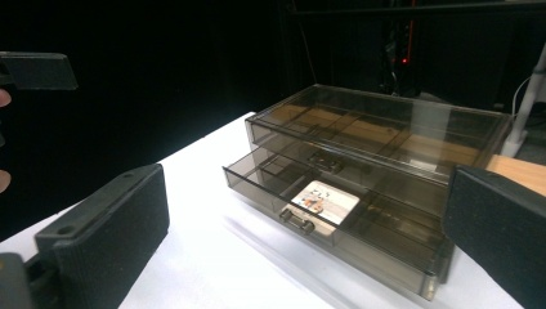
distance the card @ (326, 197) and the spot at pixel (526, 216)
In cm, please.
I'd say 22.7 cm.
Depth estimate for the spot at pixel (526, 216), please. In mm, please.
61 mm or so.
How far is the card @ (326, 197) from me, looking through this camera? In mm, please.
The card @ (326, 197) sits about 286 mm away.
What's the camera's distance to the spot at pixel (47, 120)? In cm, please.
82.4 cm.
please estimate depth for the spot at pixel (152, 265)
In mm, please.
Roughly 297 mm from the viewpoint.
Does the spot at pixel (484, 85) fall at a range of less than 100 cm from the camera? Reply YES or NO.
NO
